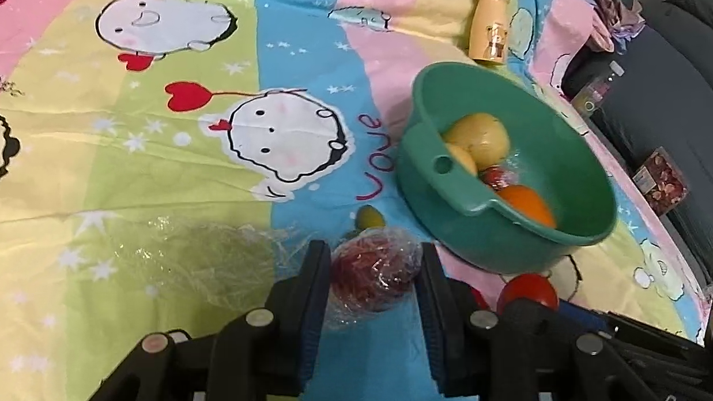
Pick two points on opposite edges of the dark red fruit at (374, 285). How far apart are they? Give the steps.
Real size ~ 2.8 cm
Edge pixels: (351, 241), (387, 309)
Size in the image = sqrt((387 - 351)**2 + (309 - 241)**2) = 77 px
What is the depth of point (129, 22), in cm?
28.7
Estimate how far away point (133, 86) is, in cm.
23.5
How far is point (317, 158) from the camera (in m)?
0.268
